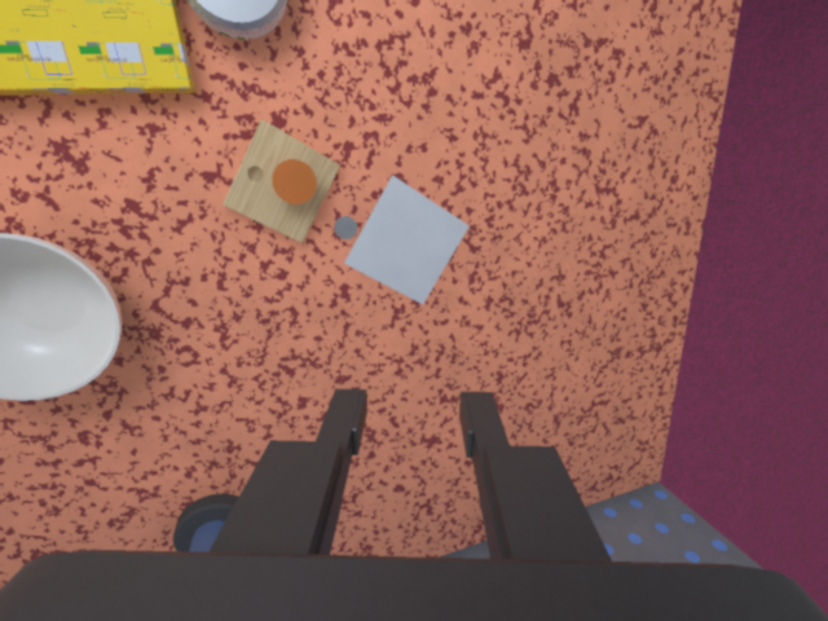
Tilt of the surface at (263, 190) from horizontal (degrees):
0
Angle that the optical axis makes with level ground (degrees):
65
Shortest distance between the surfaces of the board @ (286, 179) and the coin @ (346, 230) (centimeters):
2
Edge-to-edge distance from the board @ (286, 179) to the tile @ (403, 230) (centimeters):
5
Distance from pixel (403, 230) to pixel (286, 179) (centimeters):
13
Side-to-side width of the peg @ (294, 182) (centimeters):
4
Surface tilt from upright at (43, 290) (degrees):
90
